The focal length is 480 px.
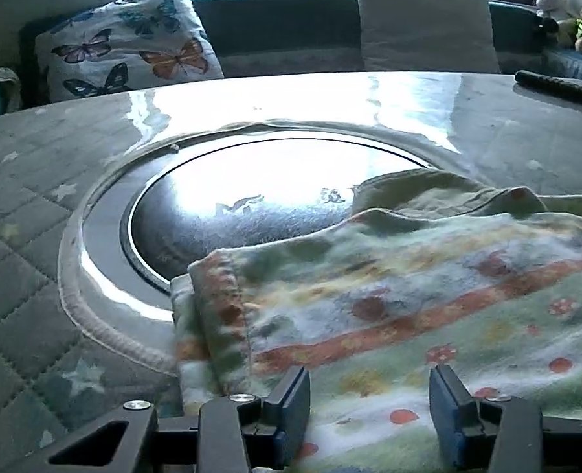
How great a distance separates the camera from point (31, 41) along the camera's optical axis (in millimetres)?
1630

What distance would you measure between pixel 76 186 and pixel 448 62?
1813mm

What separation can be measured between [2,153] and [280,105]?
0.313m

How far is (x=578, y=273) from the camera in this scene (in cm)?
20.8

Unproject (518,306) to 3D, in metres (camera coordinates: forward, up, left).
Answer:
(0.197, -0.031, -0.101)

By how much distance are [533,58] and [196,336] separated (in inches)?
90.70

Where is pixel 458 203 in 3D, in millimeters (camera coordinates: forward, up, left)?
(296, 22, -106)

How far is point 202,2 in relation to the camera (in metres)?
1.728

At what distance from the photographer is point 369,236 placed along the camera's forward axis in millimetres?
252

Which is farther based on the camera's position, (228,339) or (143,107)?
(143,107)

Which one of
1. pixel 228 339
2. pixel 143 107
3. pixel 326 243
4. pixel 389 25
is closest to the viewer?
pixel 228 339

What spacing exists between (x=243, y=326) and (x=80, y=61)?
1590 mm

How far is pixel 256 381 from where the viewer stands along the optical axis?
0.580 ft

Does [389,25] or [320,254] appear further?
[389,25]

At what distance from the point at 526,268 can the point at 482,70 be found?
1.928 meters

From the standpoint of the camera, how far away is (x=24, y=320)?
232mm

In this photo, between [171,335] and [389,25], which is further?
[389,25]

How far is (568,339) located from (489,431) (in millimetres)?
105

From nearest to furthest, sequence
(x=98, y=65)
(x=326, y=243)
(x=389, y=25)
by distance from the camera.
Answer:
(x=326, y=243)
(x=98, y=65)
(x=389, y=25)

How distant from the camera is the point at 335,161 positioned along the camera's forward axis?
1.277 feet

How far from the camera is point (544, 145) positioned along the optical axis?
0.426 meters

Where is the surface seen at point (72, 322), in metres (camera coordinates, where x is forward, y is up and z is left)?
(0.230, -0.042, 0.115)

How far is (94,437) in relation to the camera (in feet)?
0.283
